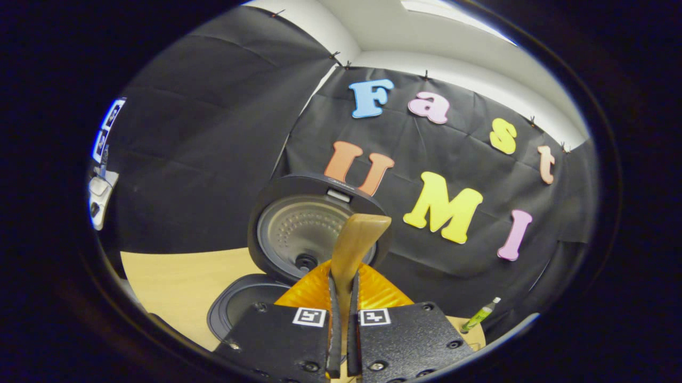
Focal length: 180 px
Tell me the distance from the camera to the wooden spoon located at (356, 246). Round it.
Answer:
11 centimeters
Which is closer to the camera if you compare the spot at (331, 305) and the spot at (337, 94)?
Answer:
the spot at (331, 305)
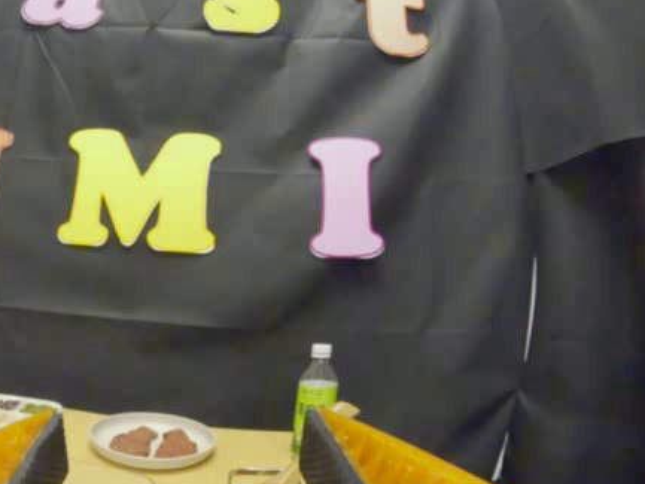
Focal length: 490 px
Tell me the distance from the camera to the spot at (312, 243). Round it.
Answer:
104 centimeters
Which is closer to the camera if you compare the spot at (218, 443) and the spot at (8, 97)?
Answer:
the spot at (218, 443)
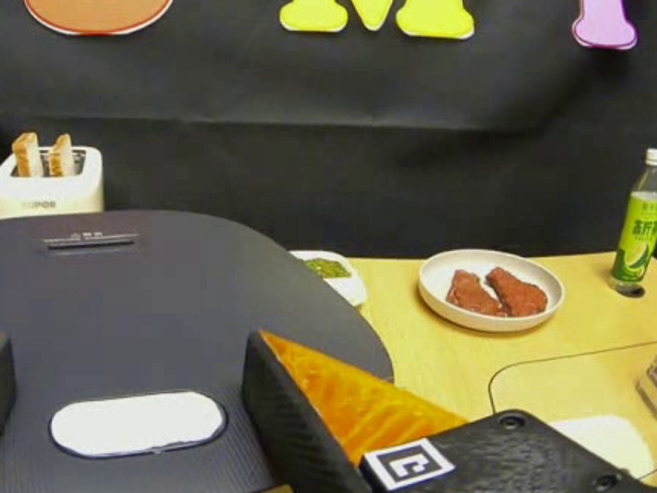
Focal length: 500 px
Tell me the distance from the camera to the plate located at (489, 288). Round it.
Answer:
63 centimeters
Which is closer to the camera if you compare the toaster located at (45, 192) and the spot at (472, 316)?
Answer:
the toaster located at (45, 192)
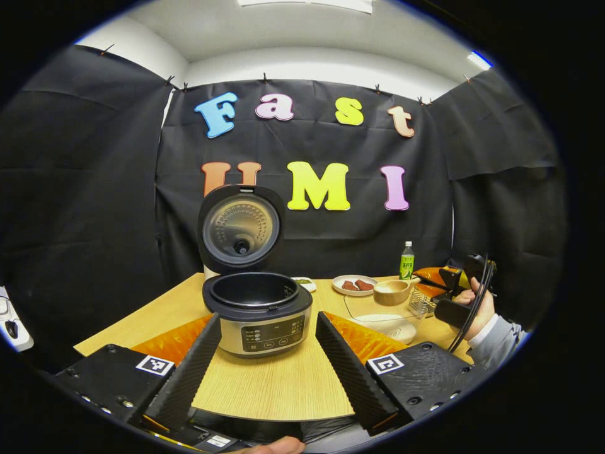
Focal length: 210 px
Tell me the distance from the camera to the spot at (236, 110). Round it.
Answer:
101 centimeters
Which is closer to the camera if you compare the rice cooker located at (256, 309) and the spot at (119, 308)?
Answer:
the rice cooker located at (256, 309)
